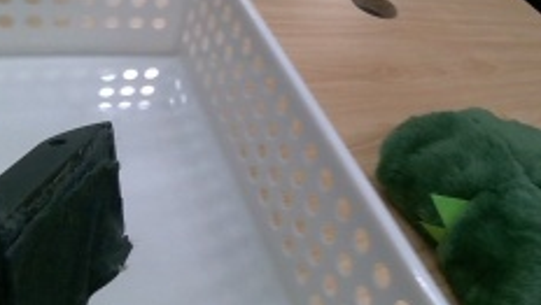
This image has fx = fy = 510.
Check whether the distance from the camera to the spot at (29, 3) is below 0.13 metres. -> no
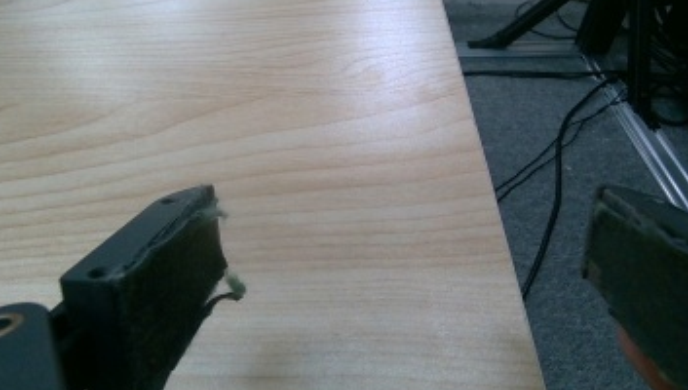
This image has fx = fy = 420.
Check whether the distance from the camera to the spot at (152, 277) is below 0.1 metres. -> yes
